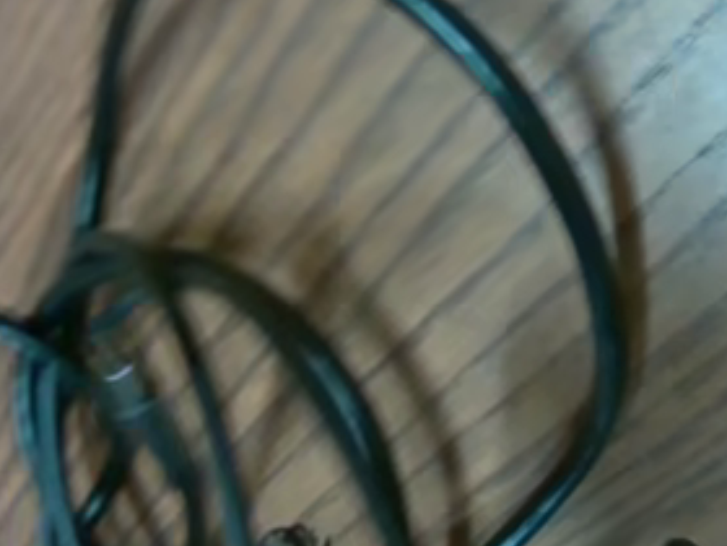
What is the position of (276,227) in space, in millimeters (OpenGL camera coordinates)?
(-15, 8, -157)

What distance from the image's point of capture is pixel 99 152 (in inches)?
6.94

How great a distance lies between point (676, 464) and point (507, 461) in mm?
29

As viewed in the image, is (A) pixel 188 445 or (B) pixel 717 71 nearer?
(B) pixel 717 71

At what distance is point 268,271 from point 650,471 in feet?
0.25

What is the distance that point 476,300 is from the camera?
0.14m

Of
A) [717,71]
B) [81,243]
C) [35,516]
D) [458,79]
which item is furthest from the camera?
[35,516]

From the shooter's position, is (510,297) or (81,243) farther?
(81,243)

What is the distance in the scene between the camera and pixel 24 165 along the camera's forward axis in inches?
7.65

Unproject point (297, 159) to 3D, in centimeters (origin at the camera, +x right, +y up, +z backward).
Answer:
(-1.1, 2.0, -15.1)

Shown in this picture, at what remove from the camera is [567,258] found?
0.408ft

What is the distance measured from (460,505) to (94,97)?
4.08 inches

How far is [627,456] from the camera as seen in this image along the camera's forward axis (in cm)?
12.6

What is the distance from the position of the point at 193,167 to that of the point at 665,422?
9.8 cm

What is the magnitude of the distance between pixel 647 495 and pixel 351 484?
0.06m

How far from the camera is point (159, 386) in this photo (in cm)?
18.5

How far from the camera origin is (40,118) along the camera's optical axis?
18.8cm

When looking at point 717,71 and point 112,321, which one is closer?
point 717,71

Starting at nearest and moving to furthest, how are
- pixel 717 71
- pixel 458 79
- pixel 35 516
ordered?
pixel 717 71, pixel 458 79, pixel 35 516

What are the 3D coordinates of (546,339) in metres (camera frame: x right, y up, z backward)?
(0.029, -0.010, -0.130)

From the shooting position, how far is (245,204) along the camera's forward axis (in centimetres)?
16.0

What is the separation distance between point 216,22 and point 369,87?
0.112 feet

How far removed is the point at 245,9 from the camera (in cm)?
15.0
